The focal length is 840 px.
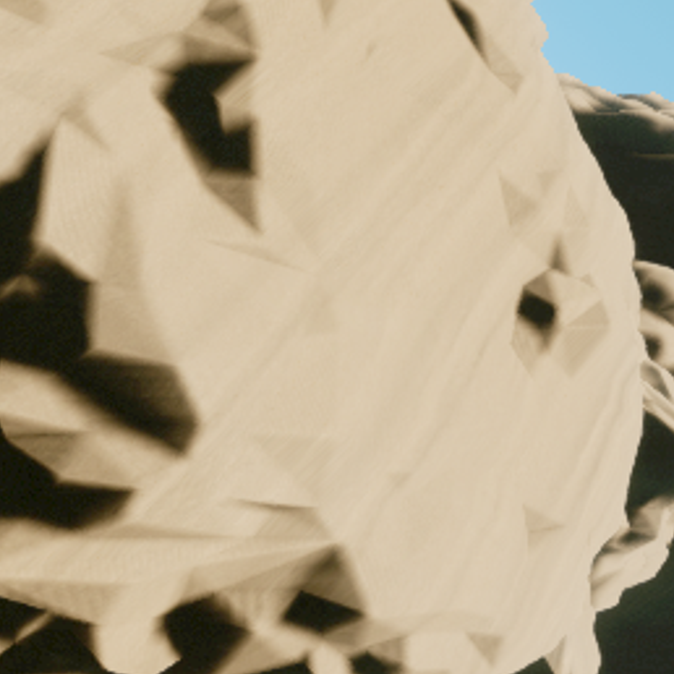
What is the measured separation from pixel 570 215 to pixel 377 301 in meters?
4.01

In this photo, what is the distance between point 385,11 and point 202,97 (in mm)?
2766

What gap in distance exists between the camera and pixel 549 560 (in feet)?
39.1

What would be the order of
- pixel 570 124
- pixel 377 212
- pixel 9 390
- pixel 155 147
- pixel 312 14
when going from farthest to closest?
pixel 570 124 → pixel 377 212 → pixel 312 14 → pixel 155 147 → pixel 9 390

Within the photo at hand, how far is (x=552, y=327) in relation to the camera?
12.2 meters

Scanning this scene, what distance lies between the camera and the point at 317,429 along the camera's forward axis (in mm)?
8692

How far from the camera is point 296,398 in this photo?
867 centimetres

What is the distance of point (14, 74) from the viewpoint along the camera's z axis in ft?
24.9

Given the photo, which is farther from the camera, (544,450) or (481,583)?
(544,450)

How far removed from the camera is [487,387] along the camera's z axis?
1093 centimetres

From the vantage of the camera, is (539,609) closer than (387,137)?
No

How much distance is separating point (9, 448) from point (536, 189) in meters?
7.80

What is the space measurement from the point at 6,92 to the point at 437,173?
539 centimetres

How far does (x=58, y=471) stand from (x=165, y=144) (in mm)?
3384

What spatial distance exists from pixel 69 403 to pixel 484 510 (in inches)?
205

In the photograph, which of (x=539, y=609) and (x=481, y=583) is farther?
(x=539, y=609)

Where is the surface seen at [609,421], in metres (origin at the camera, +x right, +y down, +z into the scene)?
(4.13, 1.18, 13.11)

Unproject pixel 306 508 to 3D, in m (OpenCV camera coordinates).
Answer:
(-0.31, 1.66, 8.94)

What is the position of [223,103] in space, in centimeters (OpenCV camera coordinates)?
(-123, -254, 867)

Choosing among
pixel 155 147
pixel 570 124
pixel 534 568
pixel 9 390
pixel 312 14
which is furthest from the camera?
pixel 570 124

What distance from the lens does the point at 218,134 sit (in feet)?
29.2

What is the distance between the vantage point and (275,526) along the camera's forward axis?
29.1 ft

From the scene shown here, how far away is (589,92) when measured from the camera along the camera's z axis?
31.6 metres
